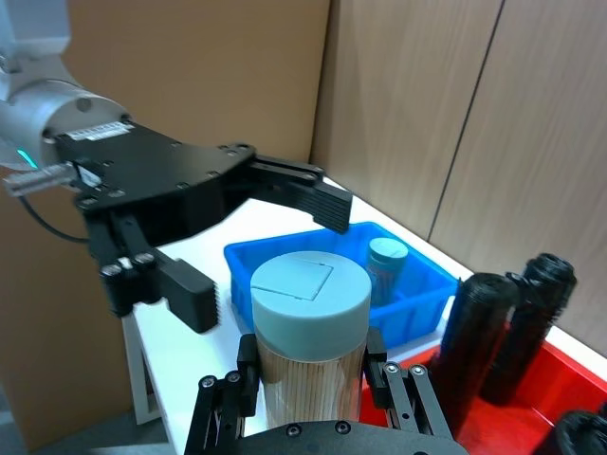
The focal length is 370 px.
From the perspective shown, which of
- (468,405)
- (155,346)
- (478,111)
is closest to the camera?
(468,405)

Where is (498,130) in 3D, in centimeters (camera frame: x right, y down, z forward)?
(28.4, -14.2, 53.6)

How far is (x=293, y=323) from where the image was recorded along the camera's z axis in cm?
12.4

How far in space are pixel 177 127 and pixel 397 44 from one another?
0.443 metres

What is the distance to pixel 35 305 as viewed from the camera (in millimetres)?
720

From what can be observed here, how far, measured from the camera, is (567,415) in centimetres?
17.9

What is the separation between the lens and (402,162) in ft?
2.300

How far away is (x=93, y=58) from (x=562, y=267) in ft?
2.335

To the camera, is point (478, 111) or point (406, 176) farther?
point (406, 176)

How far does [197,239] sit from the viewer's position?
600mm

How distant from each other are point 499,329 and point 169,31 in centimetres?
67.9

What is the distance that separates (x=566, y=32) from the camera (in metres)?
0.447

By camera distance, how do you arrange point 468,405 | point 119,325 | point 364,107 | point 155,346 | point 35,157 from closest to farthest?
point 35,157 < point 468,405 < point 155,346 < point 364,107 < point 119,325

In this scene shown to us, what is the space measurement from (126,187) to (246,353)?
3.23 inches

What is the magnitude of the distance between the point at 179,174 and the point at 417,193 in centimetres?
58.5

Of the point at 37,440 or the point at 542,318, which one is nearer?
the point at 542,318

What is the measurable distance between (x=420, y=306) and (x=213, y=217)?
1.034ft

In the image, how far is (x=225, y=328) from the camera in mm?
427

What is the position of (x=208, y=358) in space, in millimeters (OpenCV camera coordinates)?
(-97, 135, 386)

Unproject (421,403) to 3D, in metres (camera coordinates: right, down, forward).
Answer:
(0.041, 0.060, 0.128)

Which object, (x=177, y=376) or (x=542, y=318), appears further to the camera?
(x=177, y=376)

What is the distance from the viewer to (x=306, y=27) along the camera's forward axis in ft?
2.551

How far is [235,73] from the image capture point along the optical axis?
2.449 ft
